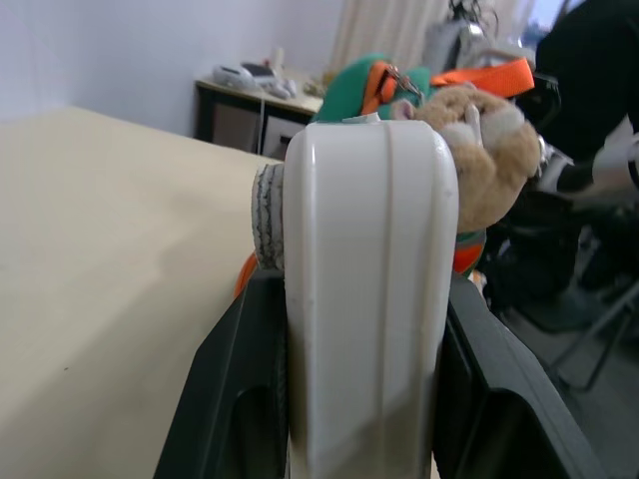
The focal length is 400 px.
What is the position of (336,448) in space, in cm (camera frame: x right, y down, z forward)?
(0.3, 3.5, 6.5)

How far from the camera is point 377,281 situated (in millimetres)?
63

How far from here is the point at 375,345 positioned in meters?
0.063

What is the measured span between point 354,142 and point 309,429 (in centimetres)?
4.8

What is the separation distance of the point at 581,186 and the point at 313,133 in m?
0.459

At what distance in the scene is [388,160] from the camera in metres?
0.063

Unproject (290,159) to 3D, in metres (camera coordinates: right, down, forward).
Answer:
(-0.005, -0.014, 0.067)

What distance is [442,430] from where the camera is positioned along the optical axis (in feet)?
0.209

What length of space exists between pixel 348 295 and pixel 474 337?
0.020 m

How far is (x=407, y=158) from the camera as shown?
6.3 cm

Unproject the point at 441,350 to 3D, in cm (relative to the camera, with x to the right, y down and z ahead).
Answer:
(2.0, 1.8, 6.5)

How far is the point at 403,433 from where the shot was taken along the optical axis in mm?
65

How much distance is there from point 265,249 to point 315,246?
1.8 cm

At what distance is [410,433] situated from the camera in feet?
0.214

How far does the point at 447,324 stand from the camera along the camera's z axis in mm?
65

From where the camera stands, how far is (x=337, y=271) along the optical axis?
6.2cm

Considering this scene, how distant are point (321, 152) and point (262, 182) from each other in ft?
0.061
